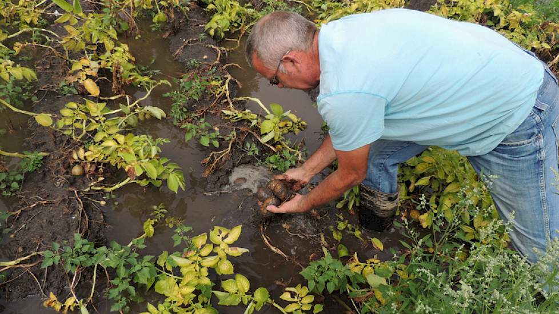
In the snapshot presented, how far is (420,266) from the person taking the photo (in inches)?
86.2

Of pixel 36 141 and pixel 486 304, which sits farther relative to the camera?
pixel 36 141

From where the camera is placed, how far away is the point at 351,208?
2.93 m

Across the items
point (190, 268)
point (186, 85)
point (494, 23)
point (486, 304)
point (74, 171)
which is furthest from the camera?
point (494, 23)

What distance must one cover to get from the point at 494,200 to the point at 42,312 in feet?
9.01

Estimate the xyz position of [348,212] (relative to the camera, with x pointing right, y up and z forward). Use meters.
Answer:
(0.55, -0.44, 2.92)

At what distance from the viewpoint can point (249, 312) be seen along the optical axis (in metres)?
2.09

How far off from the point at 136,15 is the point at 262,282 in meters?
3.38

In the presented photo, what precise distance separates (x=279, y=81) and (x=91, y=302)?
1737mm

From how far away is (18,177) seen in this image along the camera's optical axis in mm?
2582

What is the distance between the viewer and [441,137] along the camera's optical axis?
1939 millimetres

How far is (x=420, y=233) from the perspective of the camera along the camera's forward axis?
287 cm

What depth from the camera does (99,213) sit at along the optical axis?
2.62 metres

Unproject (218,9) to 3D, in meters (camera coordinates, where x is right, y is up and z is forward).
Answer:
(-0.73, 1.75, 4.35)

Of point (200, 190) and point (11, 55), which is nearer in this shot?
point (200, 190)

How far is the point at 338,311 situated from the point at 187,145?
5.95 feet

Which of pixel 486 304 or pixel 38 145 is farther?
pixel 38 145

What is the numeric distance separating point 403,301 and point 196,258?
119 centimetres

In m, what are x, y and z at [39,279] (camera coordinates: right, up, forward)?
(-1.46, -0.75, 2.22)

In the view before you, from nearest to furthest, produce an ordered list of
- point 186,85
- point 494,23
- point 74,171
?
point 74,171, point 186,85, point 494,23

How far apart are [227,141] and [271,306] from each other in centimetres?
142

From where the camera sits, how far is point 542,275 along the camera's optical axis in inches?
58.7

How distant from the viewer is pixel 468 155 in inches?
82.4
